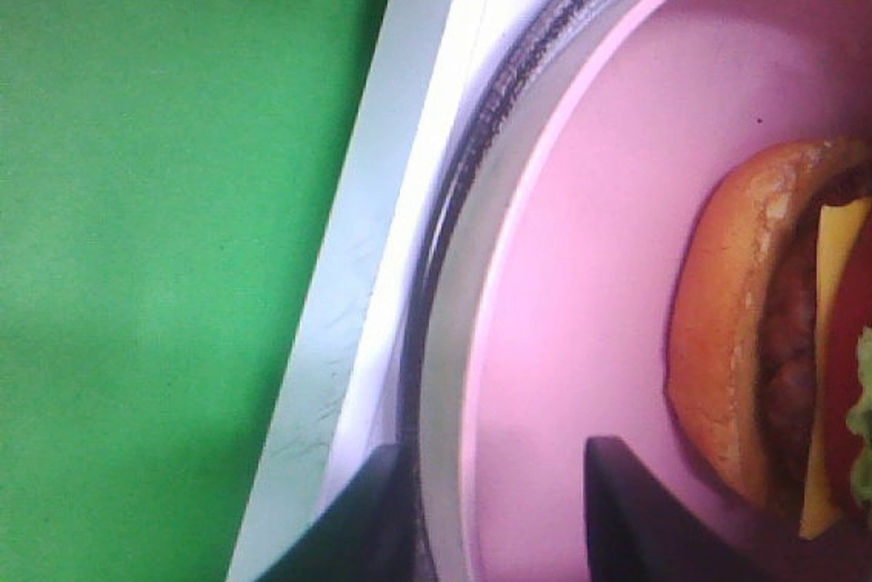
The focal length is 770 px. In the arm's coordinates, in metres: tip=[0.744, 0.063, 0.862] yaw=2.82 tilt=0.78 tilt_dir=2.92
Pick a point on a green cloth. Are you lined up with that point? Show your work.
Green cloth: pixel (179, 90)
Spot straight below the gripper: (431, 459)
Gap right in the picture ≈ 0.000 m
Gap up in the picture ≈ 0.057 m
Picture right, in the arm's axes = (cos(yaw), sin(yaw)) = (cos(2.82), sin(2.82)) = (-0.949, 0.316)
Picture up, in the arm's axes = (-sin(yaw), cos(yaw)) = (-0.316, -0.949)
Move = gap right × picture right + gap up × picture up = 0.000 × (-0.949, 0.316) + 0.057 × (-0.316, -0.949) = (-0.018, -0.054) m
New position = tip + move = (0.744, 0.063) + (-0.018, -0.054) = (0.726, 0.009) m
Distance to move = √((-0.018)² + (-0.054)²) = 0.057 m
Lined up (within 0.02 m)? 0.057 ≥ 0.02, so no
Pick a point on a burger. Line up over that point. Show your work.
Burger: pixel (825, 356)
Spot straight below the gripper: (431, 459)
Gap right in the picture ≈ 0.091 m
Gap up in the picture ≈ 0.002 m
Picture right, in the arm's axes = (cos(yaw), sin(yaw)) = (cos(2.82), sin(2.82)) = (-0.949, 0.316)
Picture up, in the arm's axes = (-sin(yaw), cos(yaw)) = (-0.316, -0.949)
Move = gap right × picture right + gap up × picture up = 0.091 × (-0.949, 0.316) + 0.002 × (-0.316, -0.949) = (-0.087, 0.027) m
New position = tip + move = (0.744, 0.063) + (-0.087, 0.027) = (0.657, 0.090) m
Distance to move = √((-0.087)² + 0.027²) = 0.091 m
Lined up before the move (within 0.02 m)? 0.091 ≥ 0.02, so no
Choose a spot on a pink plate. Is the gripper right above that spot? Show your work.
Pink plate: pixel (715, 60)
Spot straight below the gripper: (431, 459)
Gap right in the picture ≈ 0.106 m
Gap up in the picture ≈ 0.065 m
Picture right, in the arm's axes = (cos(yaw), sin(yaw)) = (cos(2.82), sin(2.82)) = (-0.949, 0.316)
Picture up, in the arm's axes = (-sin(yaw), cos(yaw)) = (-0.316, -0.949)
Move = gap right × picture right + gap up × picture up = 0.106 × (-0.949, 0.316) + 0.065 × (-0.316, -0.949) = (-0.121, -0.028) m
New position = tip + move = (0.744, 0.063) + (-0.121, -0.028) = (0.623, 0.035) m
Distance to move = √((-0.121)² + (-0.028)²) = 0.124 m
Lined up (within 0.02 m)? 0.124 ≥ 0.02, so no
